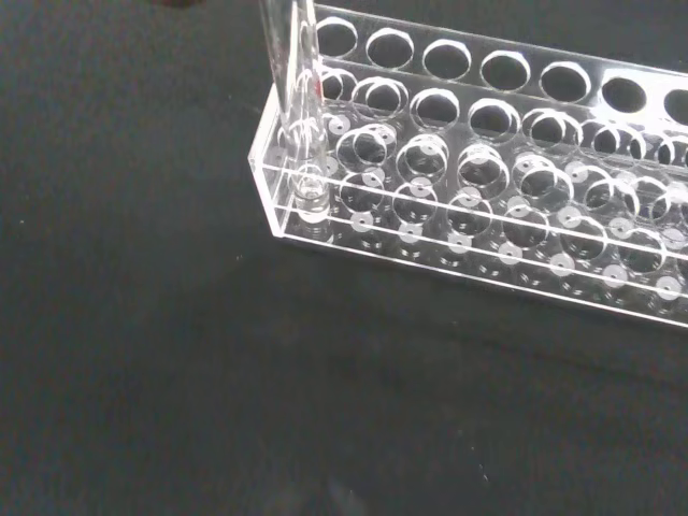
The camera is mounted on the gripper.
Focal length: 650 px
Find the depth of pixel <138, 449>. approx. 28.6 cm
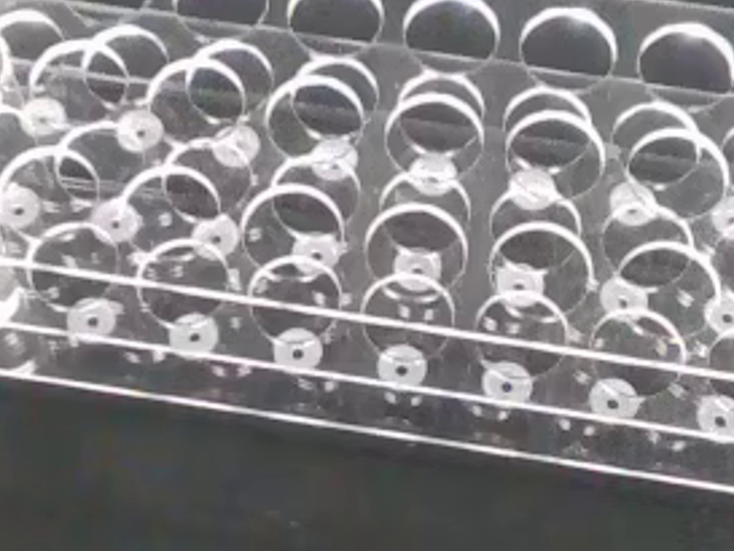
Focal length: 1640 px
Find the depth of pixel <606, 297>. approx. 36.7 cm
